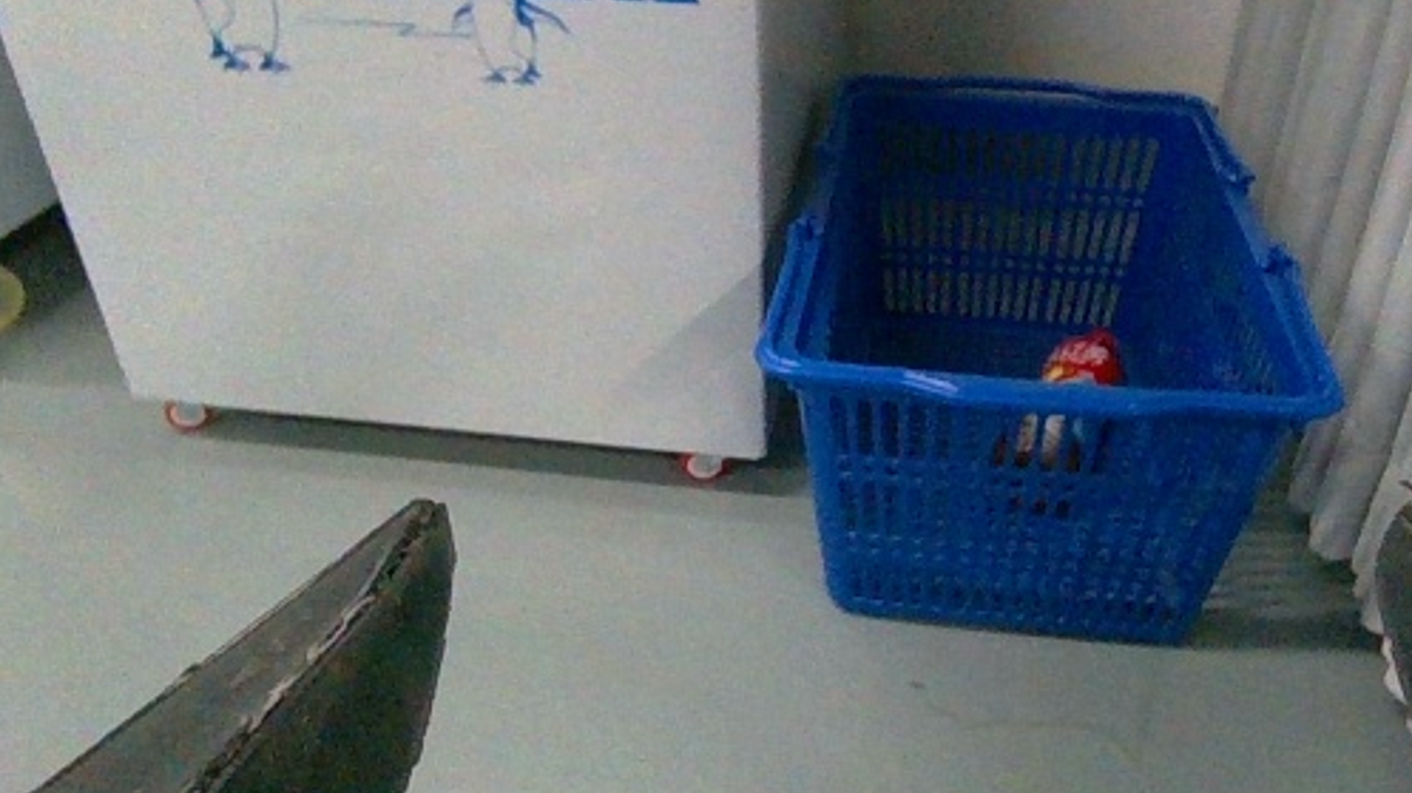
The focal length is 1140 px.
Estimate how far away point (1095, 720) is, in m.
0.756
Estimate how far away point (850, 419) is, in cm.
72.1
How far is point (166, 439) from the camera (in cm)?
97.6
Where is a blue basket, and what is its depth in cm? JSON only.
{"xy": [992, 220], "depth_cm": 102.9}
